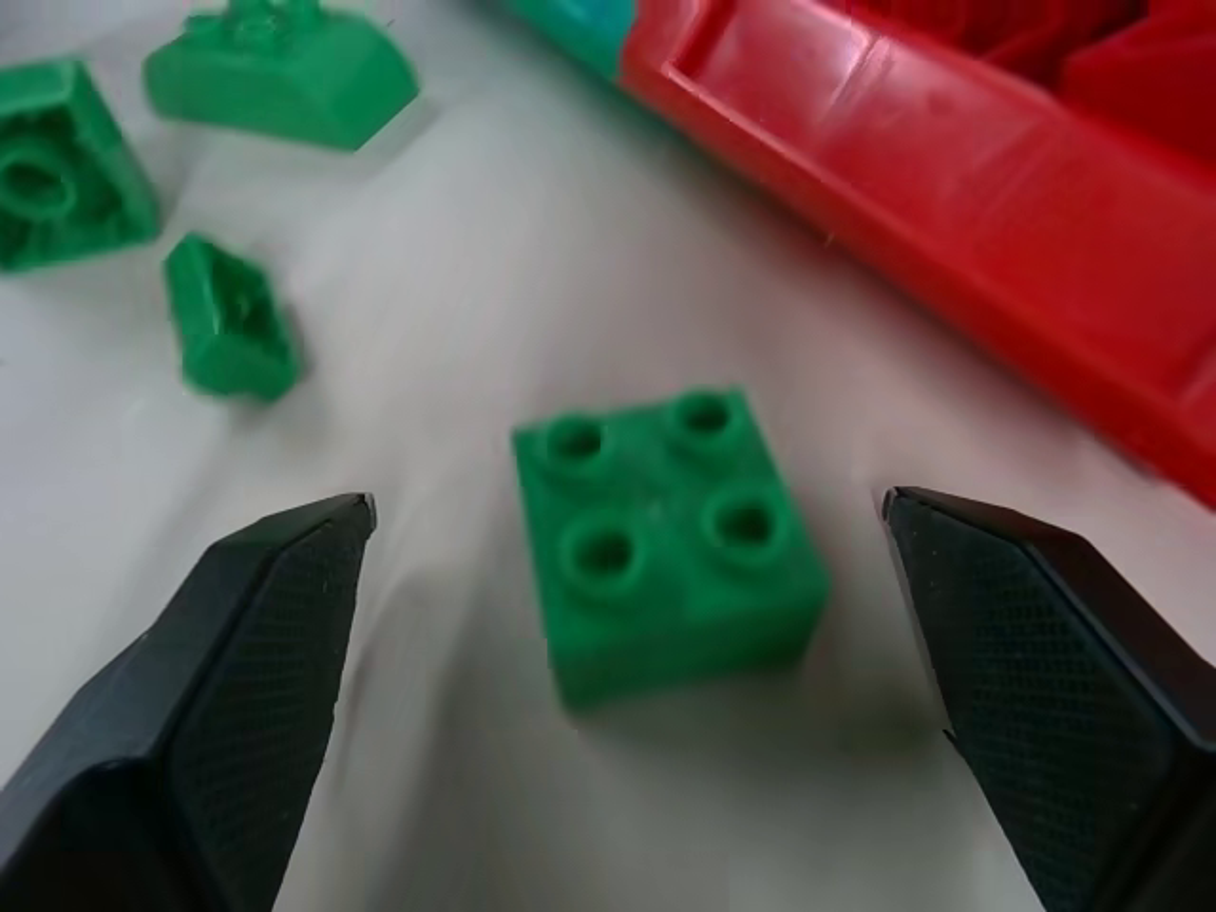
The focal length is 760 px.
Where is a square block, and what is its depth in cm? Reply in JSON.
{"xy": [667, 544], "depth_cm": 8.5}
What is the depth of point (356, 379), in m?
0.133
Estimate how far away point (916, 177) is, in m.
0.099
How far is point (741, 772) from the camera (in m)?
0.089
